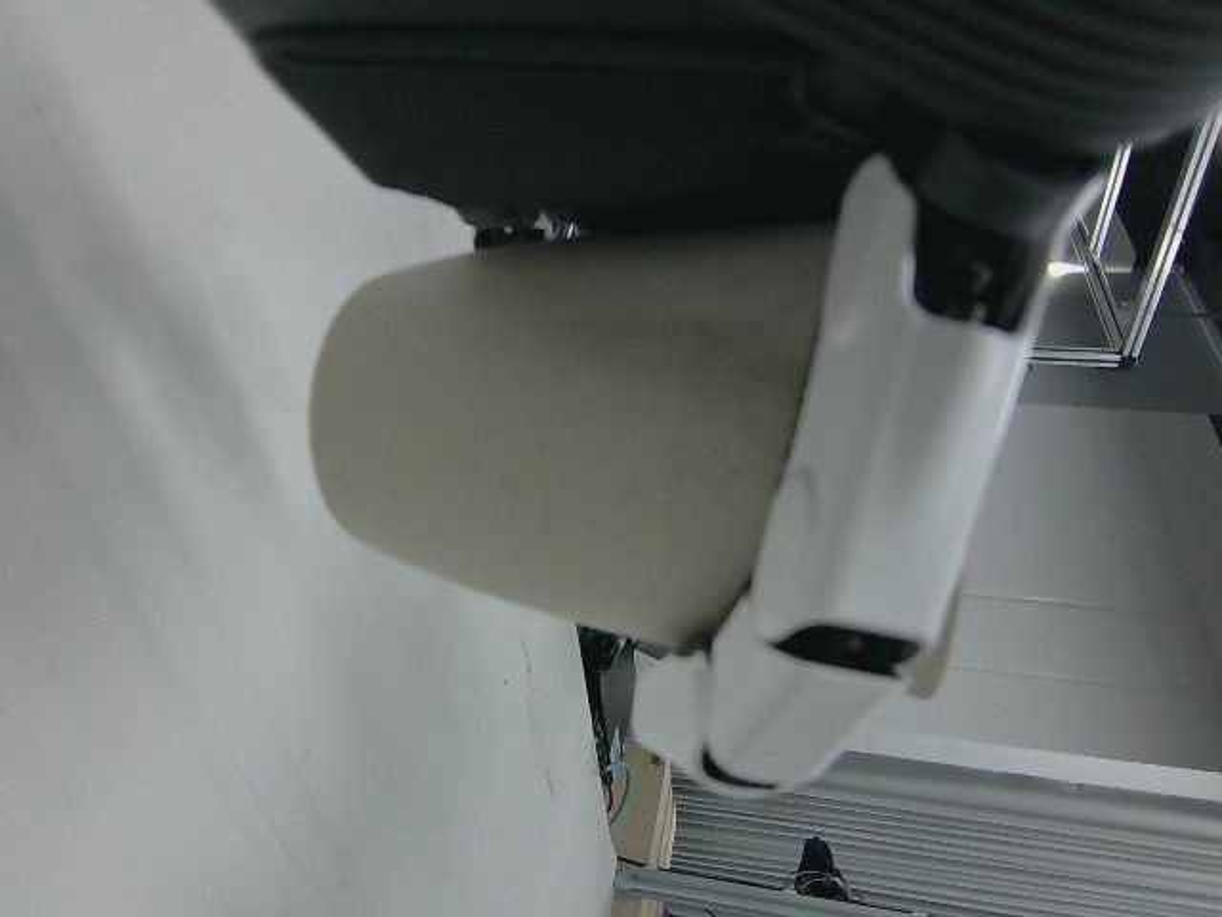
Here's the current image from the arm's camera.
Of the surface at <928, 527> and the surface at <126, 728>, the surface at <126, 728> is lower.
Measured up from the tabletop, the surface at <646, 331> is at 19.5 cm.
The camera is 21.6 cm above the tabletop.
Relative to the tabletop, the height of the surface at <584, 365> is 18.7 cm.
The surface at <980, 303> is 22.9 cm above the tabletop.
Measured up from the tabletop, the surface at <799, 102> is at 21.3 cm.
